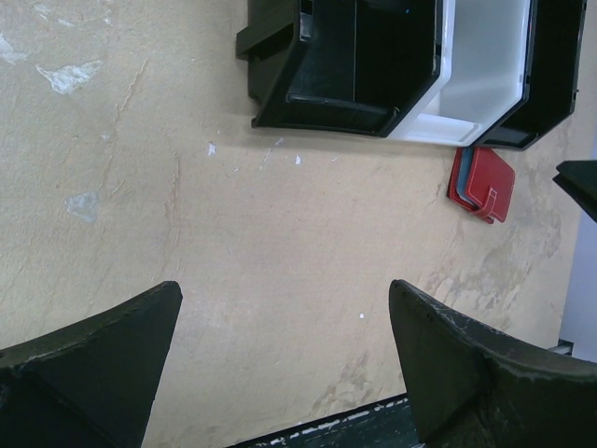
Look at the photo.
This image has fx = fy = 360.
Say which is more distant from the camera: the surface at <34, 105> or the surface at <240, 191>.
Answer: Looks like the surface at <240, 191>.
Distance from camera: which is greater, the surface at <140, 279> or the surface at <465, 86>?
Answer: The surface at <465, 86> is the farther one.
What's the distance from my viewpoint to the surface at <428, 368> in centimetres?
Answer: Looks like 10.4 cm.
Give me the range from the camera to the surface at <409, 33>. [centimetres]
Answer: It's 26.6 cm away.
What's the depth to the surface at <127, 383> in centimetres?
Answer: Maybe 10.1 cm.
